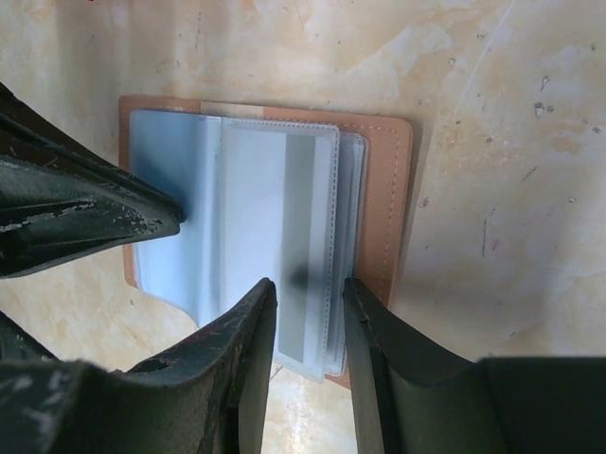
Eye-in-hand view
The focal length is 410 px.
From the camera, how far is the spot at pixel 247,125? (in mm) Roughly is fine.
167 millimeters

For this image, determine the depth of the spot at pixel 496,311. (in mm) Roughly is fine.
126 millimeters

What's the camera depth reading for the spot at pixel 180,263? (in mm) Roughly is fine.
206 millimeters

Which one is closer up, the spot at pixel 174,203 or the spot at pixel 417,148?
The spot at pixel 417,148

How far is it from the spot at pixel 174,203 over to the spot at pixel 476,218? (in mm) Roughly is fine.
131 millimeters

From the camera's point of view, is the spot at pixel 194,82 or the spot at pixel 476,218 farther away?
The spot at pixel 194,82

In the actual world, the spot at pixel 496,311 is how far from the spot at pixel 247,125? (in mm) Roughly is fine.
115 millimeters

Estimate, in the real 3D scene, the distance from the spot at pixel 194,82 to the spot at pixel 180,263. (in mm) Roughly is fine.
86 millimeters

